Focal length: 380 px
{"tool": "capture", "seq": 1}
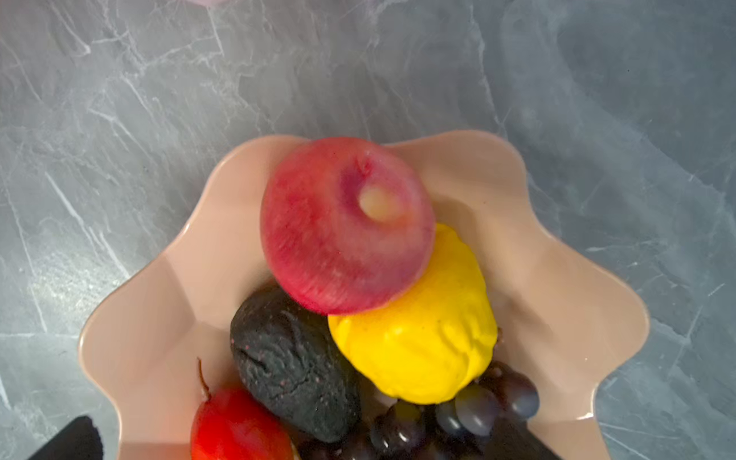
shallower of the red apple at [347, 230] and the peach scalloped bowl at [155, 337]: the red apple
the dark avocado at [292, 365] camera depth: 17 cm
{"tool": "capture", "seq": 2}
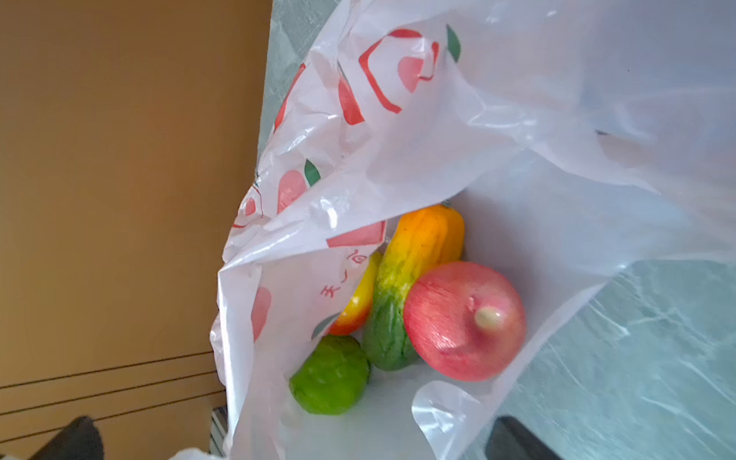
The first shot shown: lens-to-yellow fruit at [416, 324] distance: 15 cm
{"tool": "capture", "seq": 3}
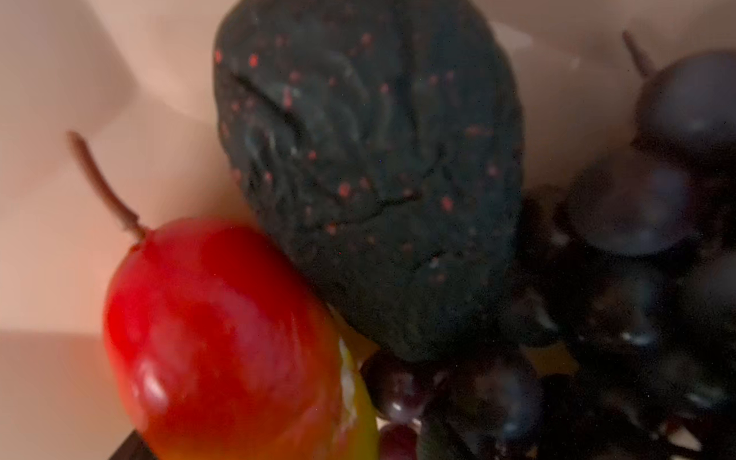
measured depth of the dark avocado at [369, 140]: 6 cm
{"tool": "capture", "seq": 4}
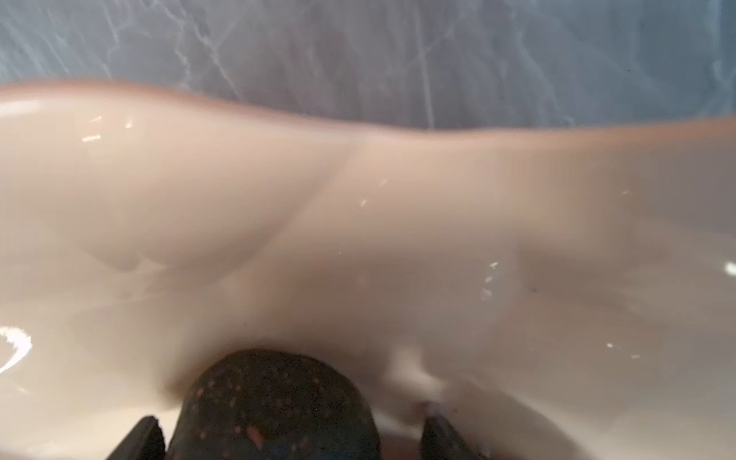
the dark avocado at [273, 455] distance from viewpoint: 7 cm
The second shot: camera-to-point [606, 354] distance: 22 cm
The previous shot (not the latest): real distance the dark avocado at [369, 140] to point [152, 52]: 5 cm
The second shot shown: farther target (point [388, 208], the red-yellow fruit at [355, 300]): the red-yellow fruit at [355, 300]
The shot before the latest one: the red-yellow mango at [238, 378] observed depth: 7 cm
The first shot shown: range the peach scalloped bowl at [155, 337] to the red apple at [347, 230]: 11 cm
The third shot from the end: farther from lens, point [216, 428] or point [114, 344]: point [216, 428]
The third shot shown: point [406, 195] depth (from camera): 6 cm
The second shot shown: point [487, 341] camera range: 21 cm
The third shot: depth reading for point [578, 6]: 9 cm
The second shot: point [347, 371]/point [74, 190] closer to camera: point [347, 371]
